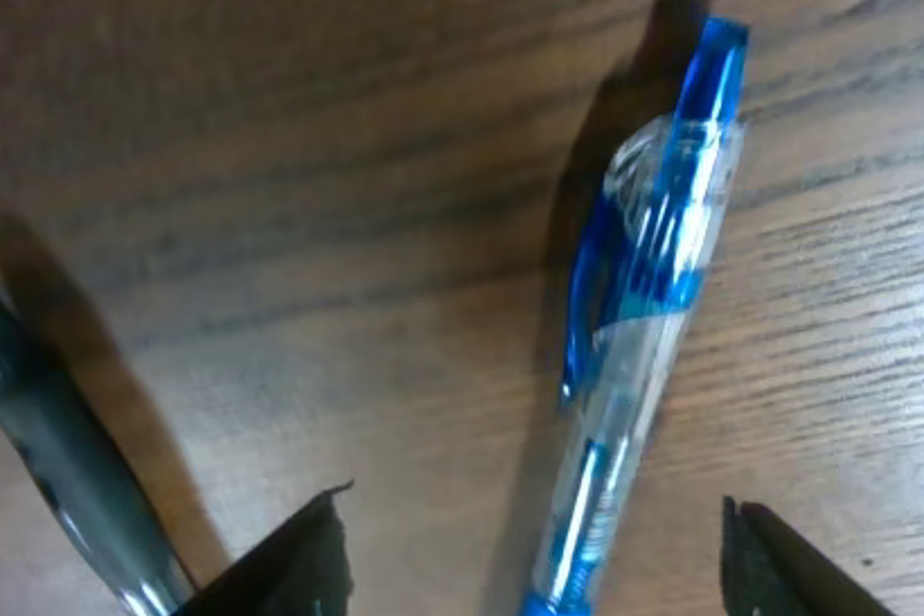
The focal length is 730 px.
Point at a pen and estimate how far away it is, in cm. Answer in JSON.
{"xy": [647, 240], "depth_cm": 8.8}
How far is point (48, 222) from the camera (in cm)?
10.4
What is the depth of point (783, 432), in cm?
11.0
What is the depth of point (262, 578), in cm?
7.0
